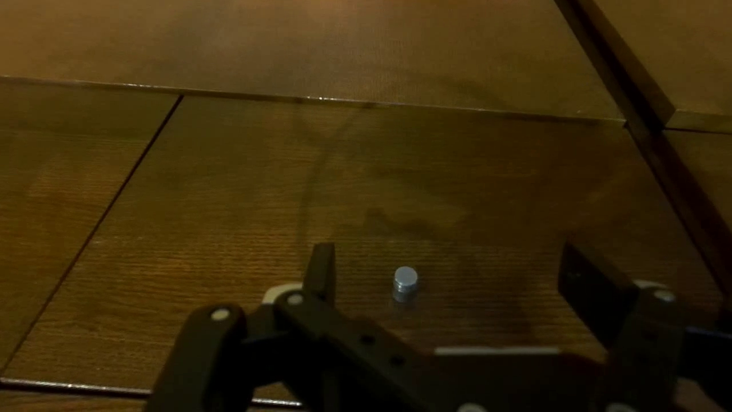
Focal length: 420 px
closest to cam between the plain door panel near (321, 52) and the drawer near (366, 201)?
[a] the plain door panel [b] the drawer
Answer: b
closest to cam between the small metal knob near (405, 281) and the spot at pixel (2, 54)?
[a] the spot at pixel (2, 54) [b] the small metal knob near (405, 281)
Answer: b
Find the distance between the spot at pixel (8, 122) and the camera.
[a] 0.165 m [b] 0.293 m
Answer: b
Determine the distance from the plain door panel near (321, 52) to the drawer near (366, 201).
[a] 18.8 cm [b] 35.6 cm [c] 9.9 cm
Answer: a
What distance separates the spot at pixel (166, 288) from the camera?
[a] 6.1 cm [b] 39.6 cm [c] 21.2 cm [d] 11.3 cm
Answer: c
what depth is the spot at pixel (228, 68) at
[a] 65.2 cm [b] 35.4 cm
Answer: b
